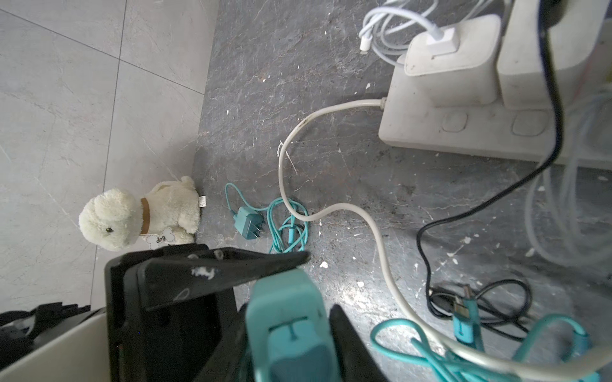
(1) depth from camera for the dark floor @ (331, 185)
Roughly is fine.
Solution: About 28 cm
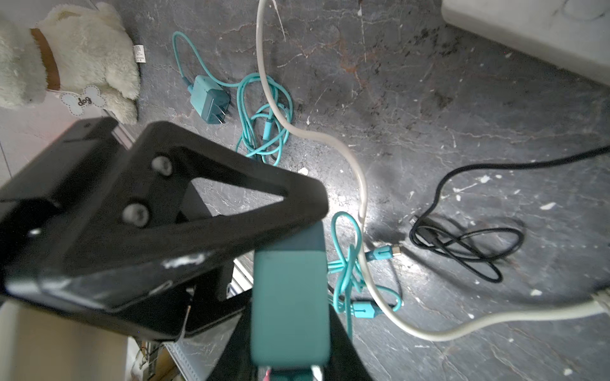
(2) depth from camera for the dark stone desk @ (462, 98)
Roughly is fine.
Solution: About 15 cm
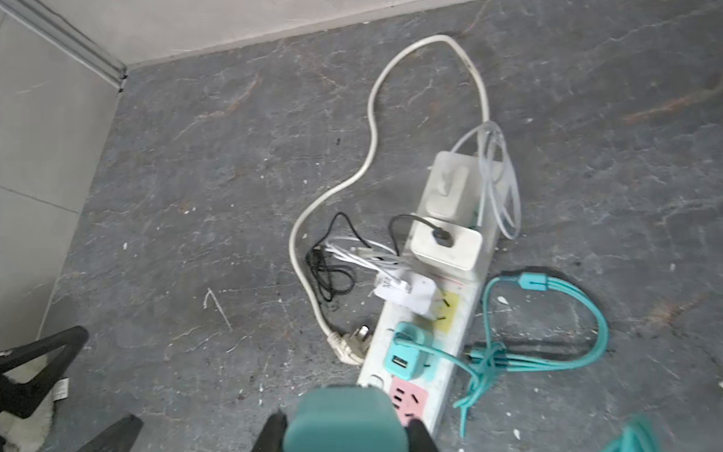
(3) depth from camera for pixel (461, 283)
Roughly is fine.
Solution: About 36 cm
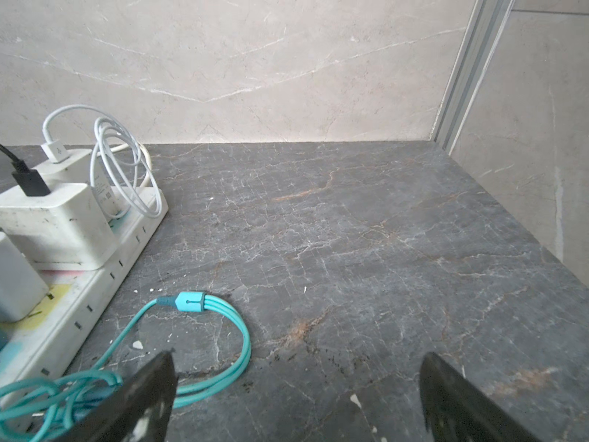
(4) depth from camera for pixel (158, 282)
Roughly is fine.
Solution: About 23 cm
